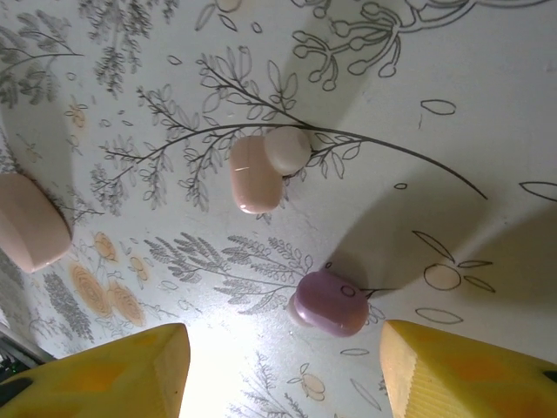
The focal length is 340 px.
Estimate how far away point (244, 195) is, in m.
0.091
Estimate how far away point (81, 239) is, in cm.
19.3
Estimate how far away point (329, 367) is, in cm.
12.1
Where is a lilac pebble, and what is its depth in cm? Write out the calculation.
Position in the image: (329, 304)
Edge pixels: (298, 287), (365, 321)
Size in the image = sqrt((365 - 298)^2 + (321 - 287)^2) = 75 px
Real size ≈ 2.1 cm
Depth = focal length * real size / size in the image = 340 * 2.1 / 75 = 9.5 cm
